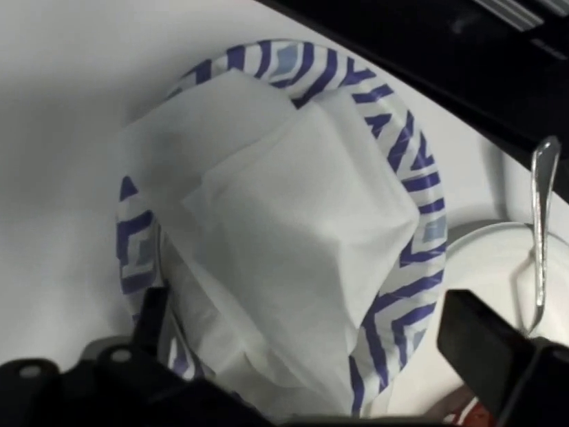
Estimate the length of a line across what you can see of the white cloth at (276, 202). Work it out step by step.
Physical span ≈ 12.2 cm
Edges: (230, 72), (349, 408)
Apparent span = √((349 - 230)² + (408 - 72)²) = 356 px
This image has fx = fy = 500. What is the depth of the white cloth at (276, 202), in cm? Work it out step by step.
Depth = focal length · physical span / apparent span = 500 · 12.2 / 356 = 17.1 cm
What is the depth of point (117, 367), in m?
0.111
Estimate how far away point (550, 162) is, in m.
0.262
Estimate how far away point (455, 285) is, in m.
0.269
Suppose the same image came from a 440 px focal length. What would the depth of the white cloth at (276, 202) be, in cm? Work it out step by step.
Depth = focal length · physical span / apparent span = 440 · 12.2 / 356 = 15.1 cm
